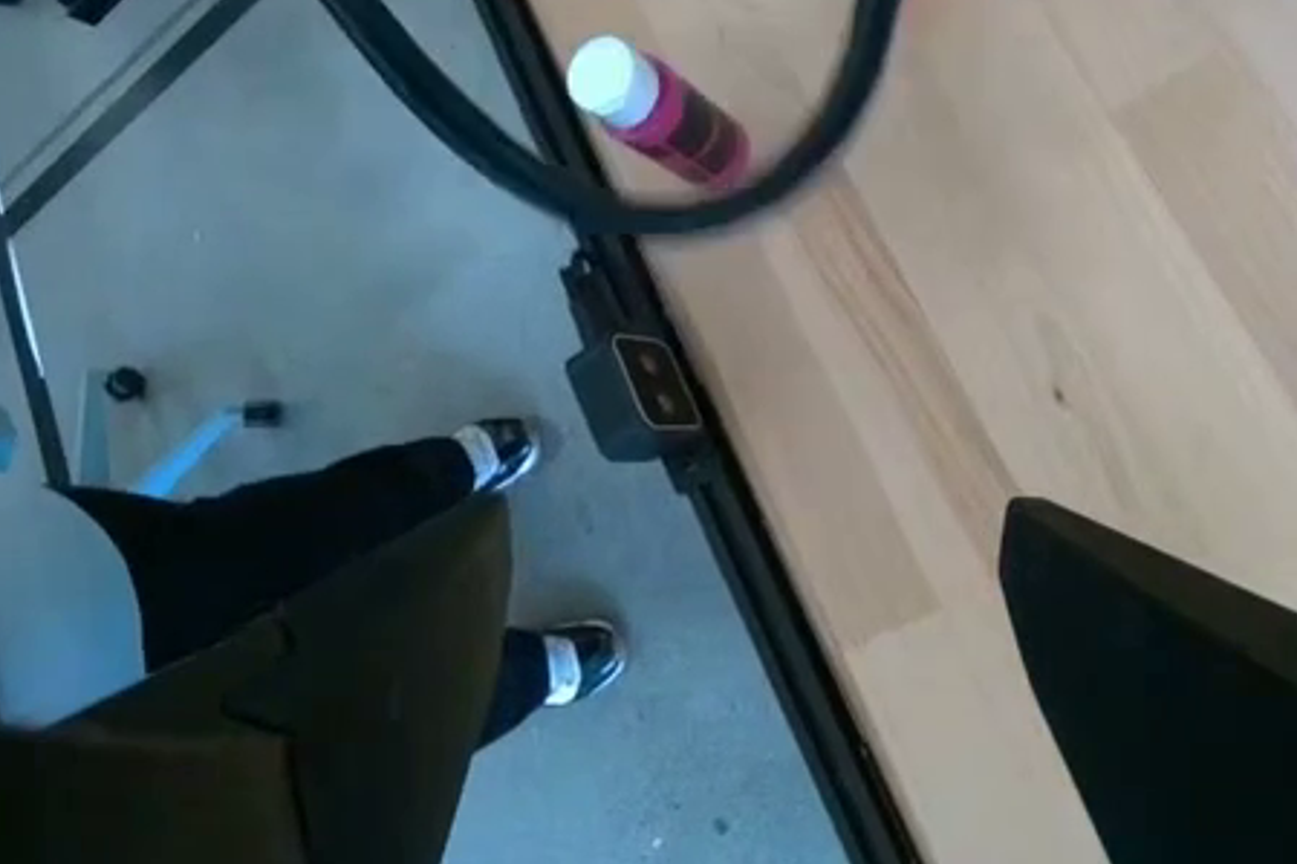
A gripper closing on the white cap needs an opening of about 3.3 centimetres.
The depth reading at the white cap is 32.7 centimetres.
